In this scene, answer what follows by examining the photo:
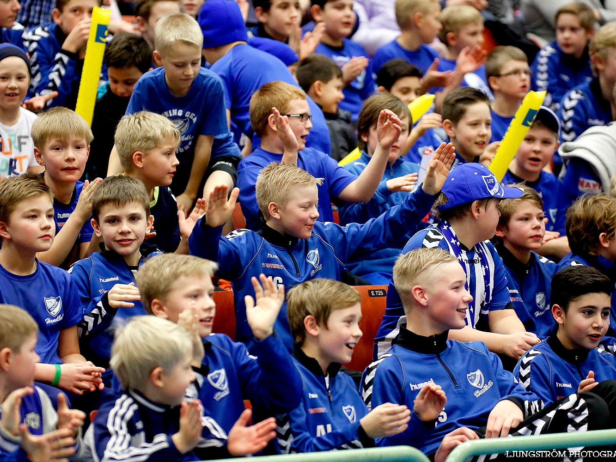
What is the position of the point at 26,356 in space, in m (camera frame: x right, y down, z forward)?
(-0.91, 0.41, 5.28)

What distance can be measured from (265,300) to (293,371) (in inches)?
10.8

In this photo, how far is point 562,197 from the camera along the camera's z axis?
38.0 ft

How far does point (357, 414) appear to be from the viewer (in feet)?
21.0

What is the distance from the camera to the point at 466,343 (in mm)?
7161

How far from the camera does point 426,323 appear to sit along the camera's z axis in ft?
22.6

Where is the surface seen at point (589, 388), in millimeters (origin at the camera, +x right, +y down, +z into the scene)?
(1130, 631, 6570)

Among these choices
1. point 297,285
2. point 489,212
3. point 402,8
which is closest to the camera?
point 297,285

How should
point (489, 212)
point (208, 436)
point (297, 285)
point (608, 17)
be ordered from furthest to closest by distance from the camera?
point (608, 17), point (489, 212), point (297, 285), point (208, 436)

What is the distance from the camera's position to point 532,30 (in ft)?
60.0

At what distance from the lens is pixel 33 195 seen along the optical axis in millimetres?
6883

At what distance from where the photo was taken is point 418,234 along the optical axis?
26.3ft

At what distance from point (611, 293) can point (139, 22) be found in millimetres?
5492

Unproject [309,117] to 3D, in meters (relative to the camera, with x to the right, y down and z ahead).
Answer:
(0.01, -0.67, 9.58)

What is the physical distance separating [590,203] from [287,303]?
3.10m

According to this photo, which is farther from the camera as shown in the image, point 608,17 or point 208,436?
point 608,17

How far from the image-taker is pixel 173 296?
603 centimetres

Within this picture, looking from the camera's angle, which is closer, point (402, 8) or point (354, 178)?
point (354, 178)

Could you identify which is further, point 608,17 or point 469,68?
point 608,17

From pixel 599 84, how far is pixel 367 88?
209 centimetres

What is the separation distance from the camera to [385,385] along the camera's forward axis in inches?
258

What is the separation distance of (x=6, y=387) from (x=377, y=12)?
12129mm

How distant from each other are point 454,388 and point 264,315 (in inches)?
51.6
